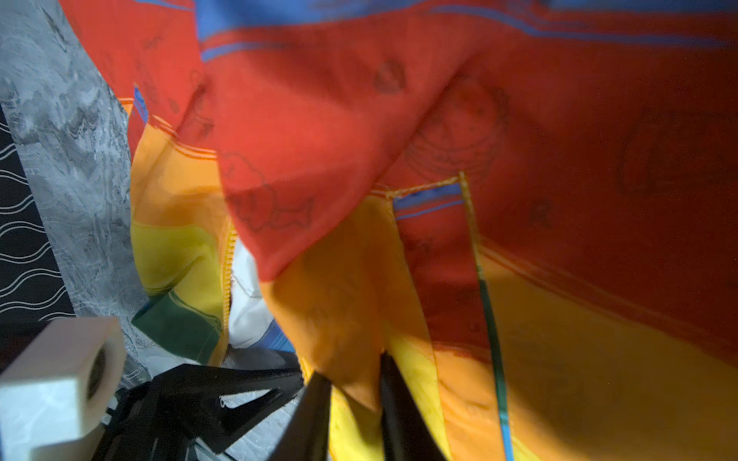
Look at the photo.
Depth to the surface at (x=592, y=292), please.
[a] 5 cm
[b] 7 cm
[b] 7 cm
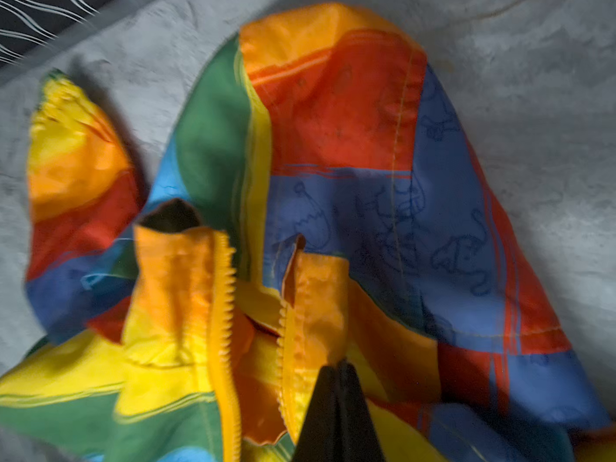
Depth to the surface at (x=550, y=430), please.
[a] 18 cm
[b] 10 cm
[b] 10 cm
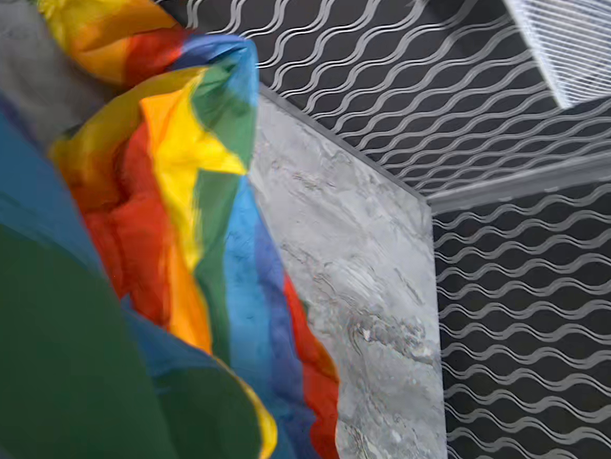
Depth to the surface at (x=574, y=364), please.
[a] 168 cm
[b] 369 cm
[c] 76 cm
[c] 76 cm
